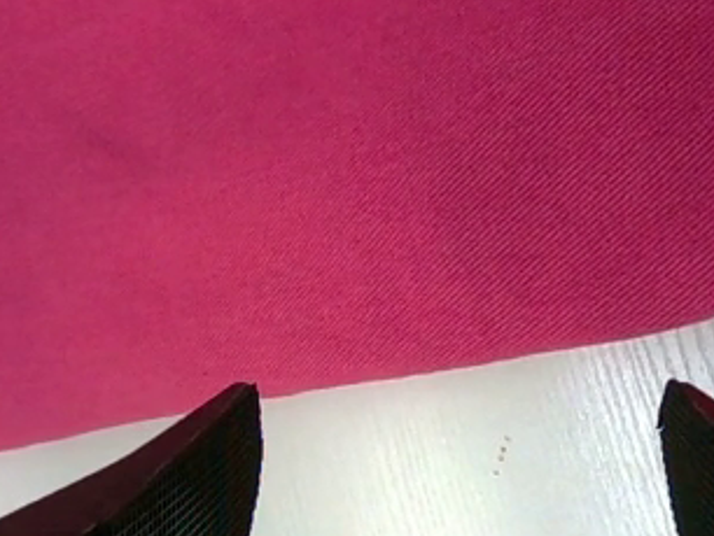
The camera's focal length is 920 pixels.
Could you check if the point at 542,243 is closer to the camera than 0.36 m? Yes.
Could you check if the point at 502,404 is closer to the camera than 0.63 m? Yes.
Could you check if the point at 106,31 is closer to the camera than 0.6 m? Yes.
Could you check if the point at 316,5 is closer to the camera than 0.12 m? No.
Could you check if the point at 225,481 is closer to the camera than 0.23 m? Yes.
Could you check if the point at 521,273 is closer to the camera than 0.3 m? Yes.
Along the viewing direction, how far away is the point at 274,227? Use a full sentence. Judging by eye, the point at 274,227 is 0.260 m from the camera.
